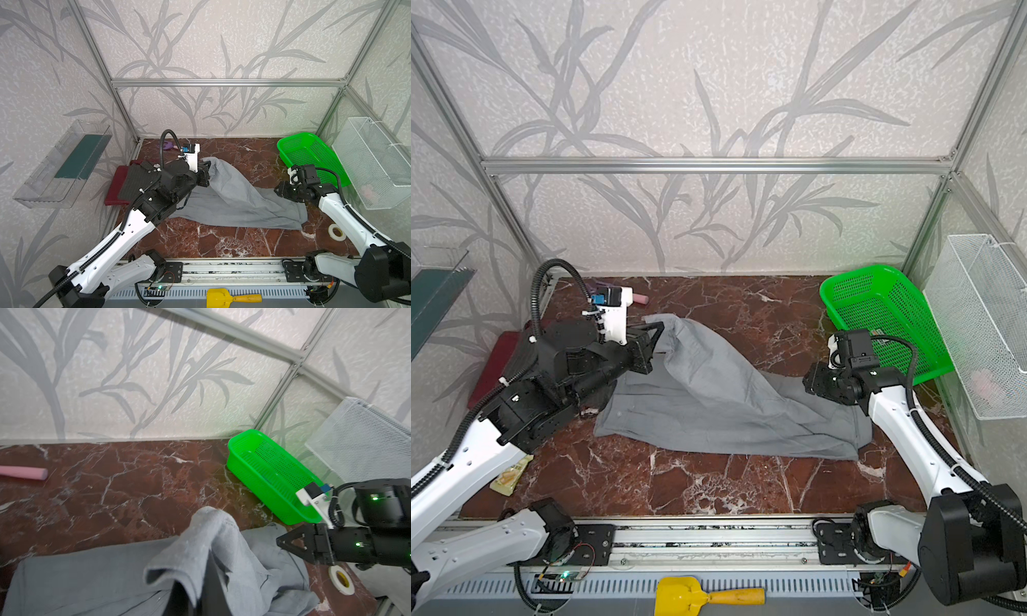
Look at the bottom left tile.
Input: Depth estimate for the surface at <395, 563>, please. No need to be exact. Tell me briefly.
Output: It's 27 cm away.
Input: distance camera the surface at <187, 363>
No need to be exact. Tell me briefly.
Output: Looks like 54 cm.
Input: distance camera the surface at <284, 402>
No need to be exact. Tell me briefly.
Output: It's roughly 80 cm from the lens.
Input: Find the distance between the surface at <187, 363> and the surface at <400, 399>. No need to be exact. Tell me briefly.
Output: Looks like 64 cm.
Input: Which is closer to where the photo was taken from, the surface at <179, 345> or the surface at <242, 501>? Tell me briefly.
Output: Closer: the surface at <179, 345>
Input: How far does the surface at <152, 523> lie from the point of view of this shot? No need to be exact. Tell me briefly.
Output: The camera is 44 cm from the surface at <152, 523>.
Input: Can you tell how far the surface at <400, 399> is from the camera? No need to be exact. Tell me briefly.
Output: Approximately 52 cm.
